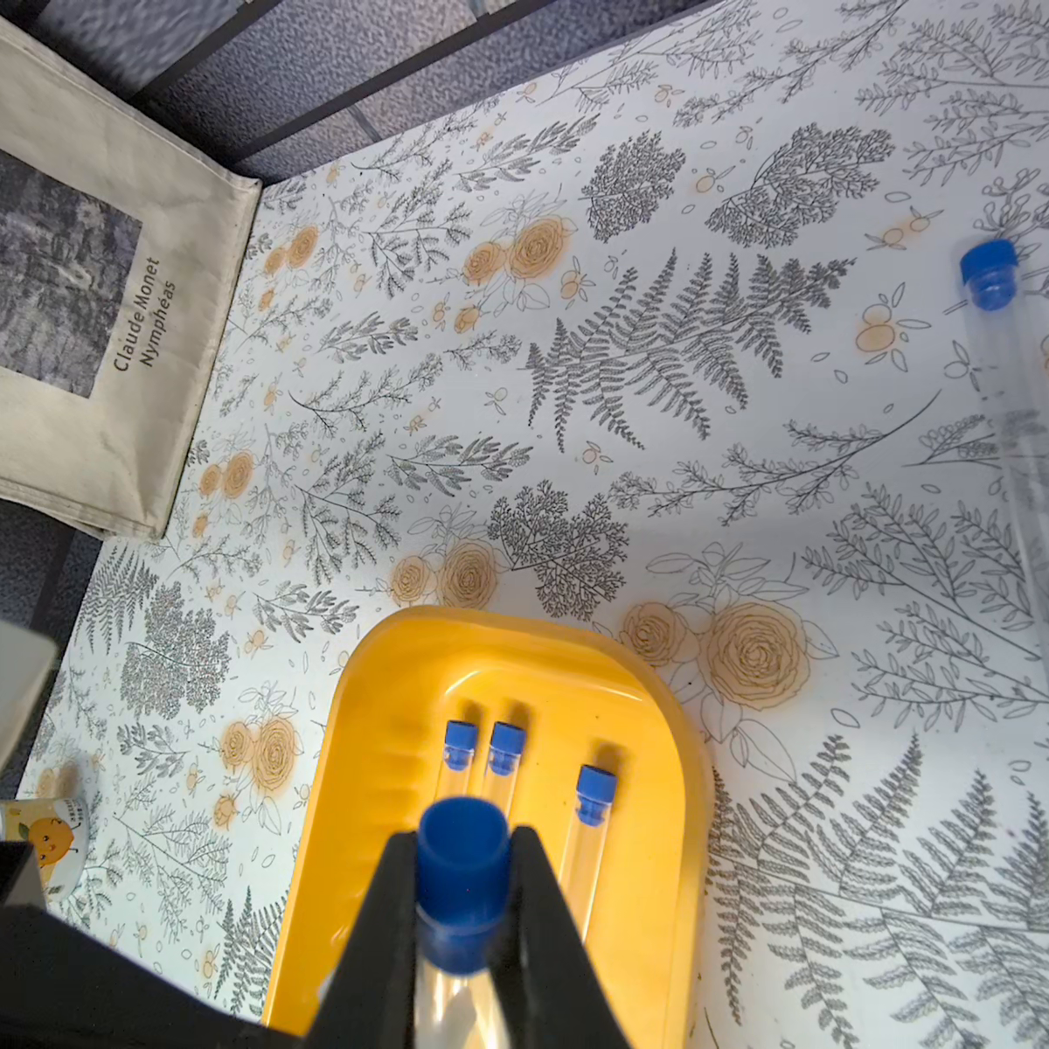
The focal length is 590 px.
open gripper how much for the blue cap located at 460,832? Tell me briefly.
Looks like 0.5 inches.
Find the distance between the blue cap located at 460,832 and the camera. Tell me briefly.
Maybe 3.4 inches.
